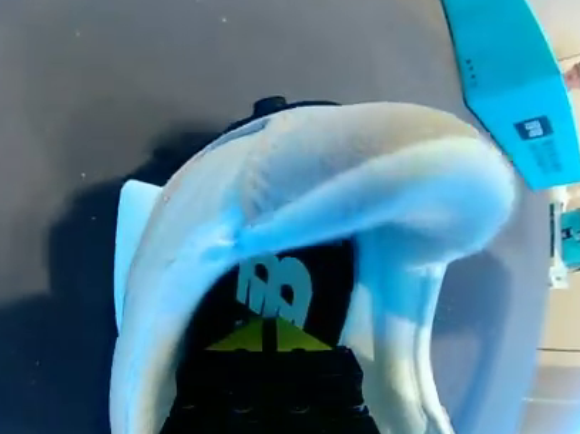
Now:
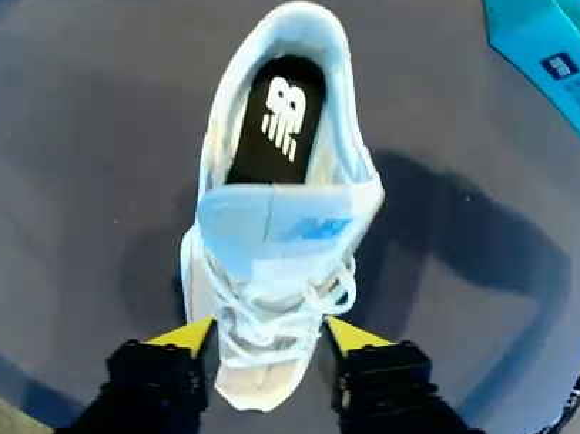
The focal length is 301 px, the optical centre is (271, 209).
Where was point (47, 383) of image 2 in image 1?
out of view
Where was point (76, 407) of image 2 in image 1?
out of view
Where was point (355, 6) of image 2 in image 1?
[334, 53]
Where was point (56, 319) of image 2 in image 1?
out of view
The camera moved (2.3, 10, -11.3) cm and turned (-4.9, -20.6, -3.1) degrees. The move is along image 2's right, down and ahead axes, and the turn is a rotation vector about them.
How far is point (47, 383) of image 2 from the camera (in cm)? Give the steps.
Match in image 1: out of view, so can't triangulate
Estimated depth ≈ 21.6 cm
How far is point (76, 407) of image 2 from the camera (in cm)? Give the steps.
Match in image 1: out of view, so can't triangulate
Estimated depth ≈ 22.0 cm
